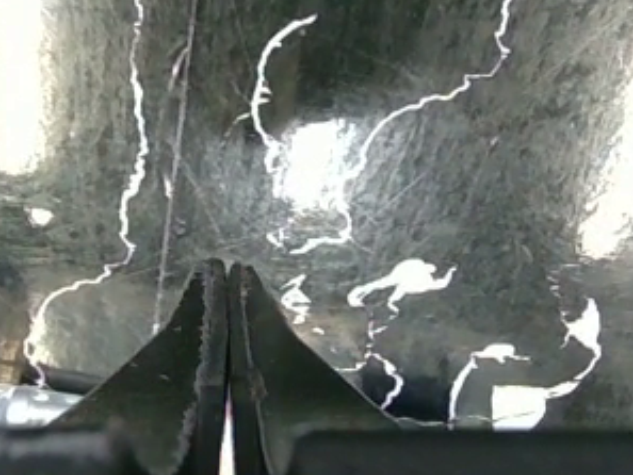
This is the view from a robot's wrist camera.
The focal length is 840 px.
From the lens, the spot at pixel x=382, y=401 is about 8.6 centimeters away.
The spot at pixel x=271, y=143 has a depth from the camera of 16.9 centimeters.
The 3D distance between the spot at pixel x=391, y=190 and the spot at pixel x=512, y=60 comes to 3.6 centimeters.
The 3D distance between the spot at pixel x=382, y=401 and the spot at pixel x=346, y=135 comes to 8.9 centimeters.
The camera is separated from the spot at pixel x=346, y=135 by 16.7 centimeters.
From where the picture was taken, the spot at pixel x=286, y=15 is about 15.3 centimeters away.
